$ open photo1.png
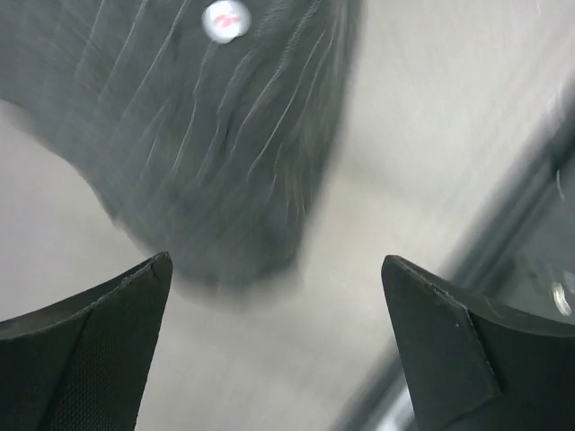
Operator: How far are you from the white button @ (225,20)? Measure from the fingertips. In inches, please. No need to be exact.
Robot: 8 inches in a straight line.
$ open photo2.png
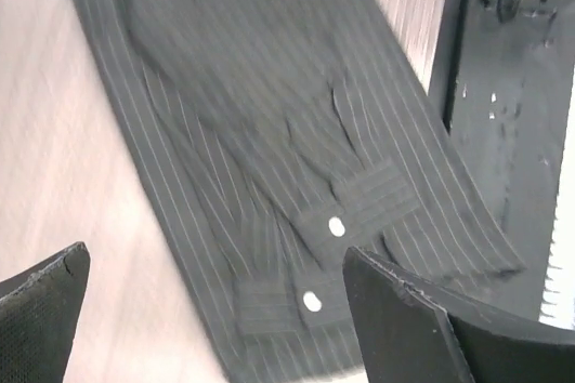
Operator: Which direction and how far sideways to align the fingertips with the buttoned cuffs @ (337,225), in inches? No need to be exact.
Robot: That's 4 inches right.
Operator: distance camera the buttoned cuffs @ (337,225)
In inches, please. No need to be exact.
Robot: Close to 15 inches.
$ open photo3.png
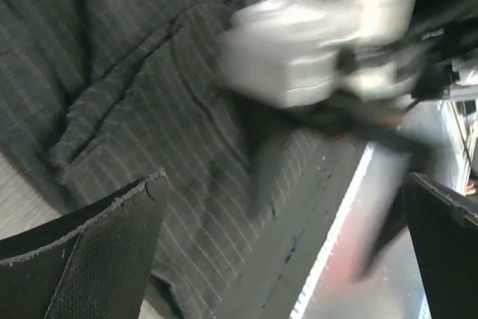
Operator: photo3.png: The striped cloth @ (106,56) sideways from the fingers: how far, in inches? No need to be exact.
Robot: About 5 inches left, I think.
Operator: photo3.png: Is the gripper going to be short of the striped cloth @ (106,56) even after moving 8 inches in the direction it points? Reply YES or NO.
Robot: NO
